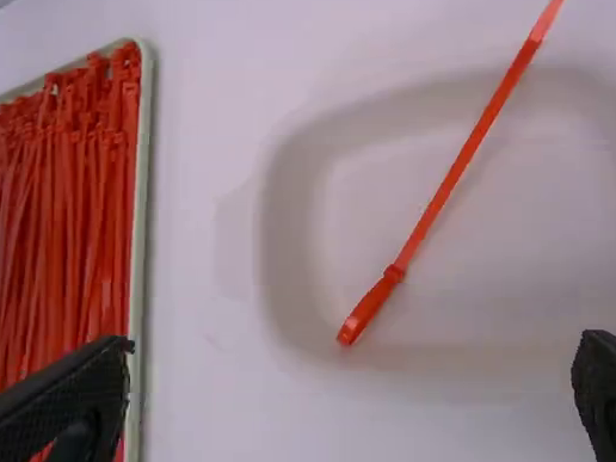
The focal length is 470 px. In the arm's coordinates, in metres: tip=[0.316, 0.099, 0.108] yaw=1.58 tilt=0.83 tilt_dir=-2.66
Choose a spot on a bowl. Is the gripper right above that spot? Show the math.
Bowl: pixel (314, 290)
Going straight down, the gripper lands at: (492, 332)
Offset right in the picture: about -0.093 m
Offset up in the picture: about 0.021 m
Picture right, in the arm's axes = (cos(yaw), sin(yaw)) = (cos(1.58), sin(1.58)) = (-0.009, 1.000)
Picture up, in the arm's axes = (-sin(yaw), cos(yaw)) = (-1.000, -0.009)
Move = offset right * picture right + offset up * picture up = -0.093 * (-0.009, 1.000) + 0.021 * (-1.000, -0.009) = (-0.020, -0.093) m
New position = tip + move = (0.316, 0.099) + (-0.020, -0.093) = (0.296, 0.006) m
Distance to move = sqrt((-0.020)^2 + (-0.093)^2) = 0.095 m
Lined up (within 0.02 m)? 0.095 >= 0.02, so no
